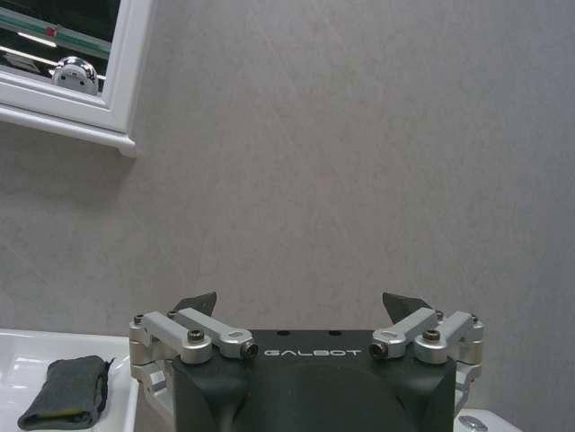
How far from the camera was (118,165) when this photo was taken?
657mm

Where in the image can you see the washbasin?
(27, 349)

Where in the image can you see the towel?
[66,391]

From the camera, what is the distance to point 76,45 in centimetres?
57.4
